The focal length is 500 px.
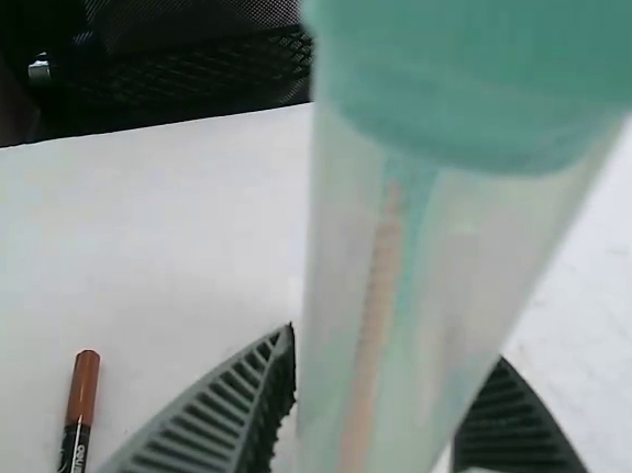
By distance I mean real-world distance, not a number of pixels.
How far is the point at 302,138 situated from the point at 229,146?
5.7 cm

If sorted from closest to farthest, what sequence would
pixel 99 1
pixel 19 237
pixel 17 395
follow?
1. pixel 17 395
2. pixel 19 237
3. pixel 99 1

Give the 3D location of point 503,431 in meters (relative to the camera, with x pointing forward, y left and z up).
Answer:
(0.092, -0.035, -0.036)

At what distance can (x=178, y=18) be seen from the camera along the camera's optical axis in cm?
65.5

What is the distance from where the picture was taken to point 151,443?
0.085 m

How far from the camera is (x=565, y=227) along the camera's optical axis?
0.308 metres

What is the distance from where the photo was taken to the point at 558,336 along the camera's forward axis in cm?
25.5

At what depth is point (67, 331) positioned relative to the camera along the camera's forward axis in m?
0.262

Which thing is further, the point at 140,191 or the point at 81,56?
the point at 81,56

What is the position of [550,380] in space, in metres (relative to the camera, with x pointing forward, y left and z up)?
(0.236, -0.112, -0.069)

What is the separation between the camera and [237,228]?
316mm

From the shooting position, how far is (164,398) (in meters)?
0.233

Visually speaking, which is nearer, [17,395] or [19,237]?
[17,395]

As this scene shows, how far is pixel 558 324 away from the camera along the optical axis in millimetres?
261

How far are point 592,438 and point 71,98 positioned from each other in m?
0.706

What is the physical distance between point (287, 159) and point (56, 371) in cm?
20.3

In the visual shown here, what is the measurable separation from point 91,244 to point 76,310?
51 mm

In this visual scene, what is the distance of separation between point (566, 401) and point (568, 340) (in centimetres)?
3.6

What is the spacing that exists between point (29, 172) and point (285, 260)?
20.7 centimetres

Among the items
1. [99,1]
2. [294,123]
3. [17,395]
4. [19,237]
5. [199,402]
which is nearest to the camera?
[199,402]

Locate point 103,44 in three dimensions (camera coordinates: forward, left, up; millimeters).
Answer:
(682, 287, 260)

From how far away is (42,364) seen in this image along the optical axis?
0.812 feet

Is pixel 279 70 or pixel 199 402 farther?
pixel 279 70
